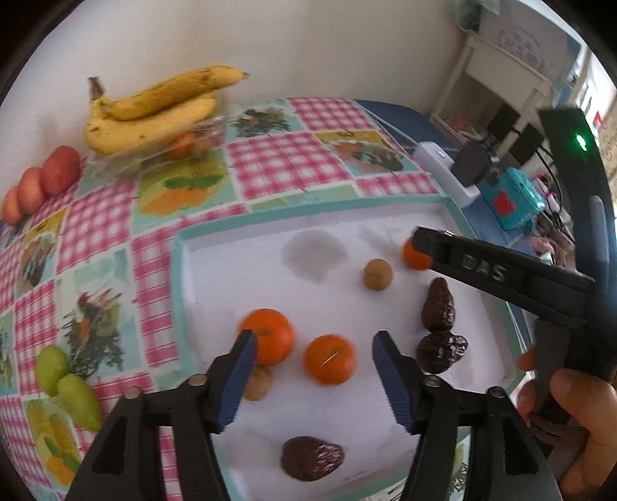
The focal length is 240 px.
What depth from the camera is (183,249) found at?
17.2cm

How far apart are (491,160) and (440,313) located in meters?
0.222

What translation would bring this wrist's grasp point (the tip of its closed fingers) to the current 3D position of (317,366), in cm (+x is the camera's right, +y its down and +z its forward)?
(0.4, 2.6, 1.3)

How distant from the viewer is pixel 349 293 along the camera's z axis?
0.648ft

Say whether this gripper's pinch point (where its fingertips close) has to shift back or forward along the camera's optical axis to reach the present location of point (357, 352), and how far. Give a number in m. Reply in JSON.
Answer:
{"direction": "forward", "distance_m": 0.047}

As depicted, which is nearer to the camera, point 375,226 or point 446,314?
point 446,314

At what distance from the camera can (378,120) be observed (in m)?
0.356

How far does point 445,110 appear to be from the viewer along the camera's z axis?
43.0cm

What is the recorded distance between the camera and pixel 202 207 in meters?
0.208

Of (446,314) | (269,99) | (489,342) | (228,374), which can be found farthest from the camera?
(269,99)

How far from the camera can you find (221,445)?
123mm

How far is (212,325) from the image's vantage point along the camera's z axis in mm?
168

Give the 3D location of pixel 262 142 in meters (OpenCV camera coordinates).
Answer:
(-0.067, -0.170, 0.275)

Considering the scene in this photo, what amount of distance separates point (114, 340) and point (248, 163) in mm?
231

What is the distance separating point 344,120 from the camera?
0.333m

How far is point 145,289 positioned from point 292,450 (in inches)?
6.88

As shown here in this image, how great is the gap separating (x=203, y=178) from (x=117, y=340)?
187mm

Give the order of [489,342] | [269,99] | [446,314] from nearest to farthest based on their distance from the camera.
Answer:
1. [446,314]
2. [489,342]
3. [269,99]

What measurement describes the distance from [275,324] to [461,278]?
110 millimetres

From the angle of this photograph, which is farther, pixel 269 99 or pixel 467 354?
pixel 269 99

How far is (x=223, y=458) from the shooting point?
115mm

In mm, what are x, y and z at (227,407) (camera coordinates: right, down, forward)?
(-29, 47, 69)

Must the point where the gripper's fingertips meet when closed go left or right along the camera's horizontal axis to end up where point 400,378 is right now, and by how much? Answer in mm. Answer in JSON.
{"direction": "right", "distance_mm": 33}

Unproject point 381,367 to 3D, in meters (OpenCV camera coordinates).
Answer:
(0.032, 0.044, 0.100)

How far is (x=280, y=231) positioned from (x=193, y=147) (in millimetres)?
161

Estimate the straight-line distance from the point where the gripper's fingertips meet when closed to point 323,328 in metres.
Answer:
0.053

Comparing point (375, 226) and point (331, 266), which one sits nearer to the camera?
point (331, 266)
